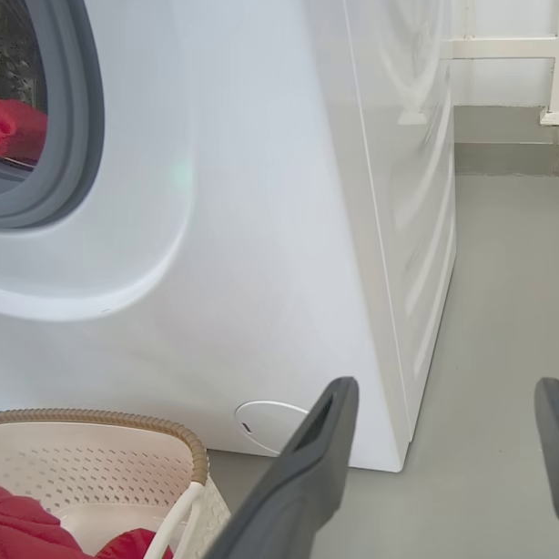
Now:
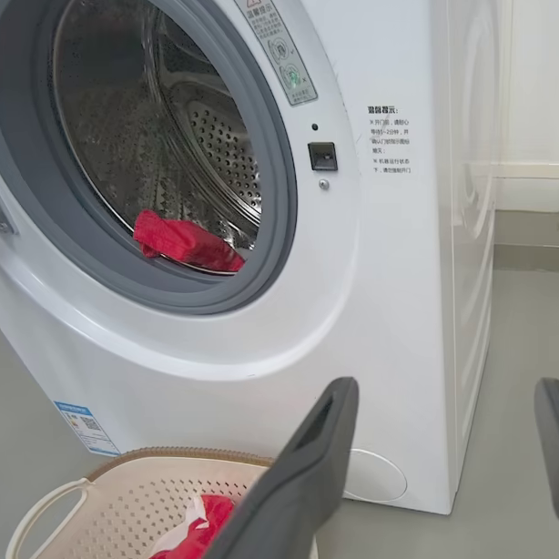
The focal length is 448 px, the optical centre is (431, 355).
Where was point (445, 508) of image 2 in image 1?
[395, 464]
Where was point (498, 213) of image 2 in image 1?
[463, 107]
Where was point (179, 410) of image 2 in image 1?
[40, 360]
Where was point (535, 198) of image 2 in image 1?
[510, 85]
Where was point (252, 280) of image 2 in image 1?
[66, 165]
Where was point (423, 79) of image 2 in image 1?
out of view
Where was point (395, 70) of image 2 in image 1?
out of view
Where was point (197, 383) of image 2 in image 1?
[45, 325]
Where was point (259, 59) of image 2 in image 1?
out of view
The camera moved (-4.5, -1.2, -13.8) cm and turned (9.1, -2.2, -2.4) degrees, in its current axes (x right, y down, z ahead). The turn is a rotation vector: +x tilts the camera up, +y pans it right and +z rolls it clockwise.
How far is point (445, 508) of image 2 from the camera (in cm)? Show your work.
Same point in image 1: (395, 464)
Lens distortion: small
With the camera's turn undone = (395, 464) rotated by (-9.1, 2.2, 2.4) degrees = (405, 541)
Parallax in x = 405 - 445 = -40 px
Pixels from centre = 405 - 431 = -26 px
Depth = (focal length · move right - pixels from centre · move ahead) / parallax = (448 · (-4.5) - (-26) · (-13.8)) / (-40) = (-2016 - 358.8) / (-40) = -2374.8 / (-40) = 59.4 cm
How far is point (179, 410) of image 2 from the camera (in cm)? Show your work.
Same point in image 1: (40, 360)
Lens distortion: too large to triangulate
Depth ≈ 58.7 cm
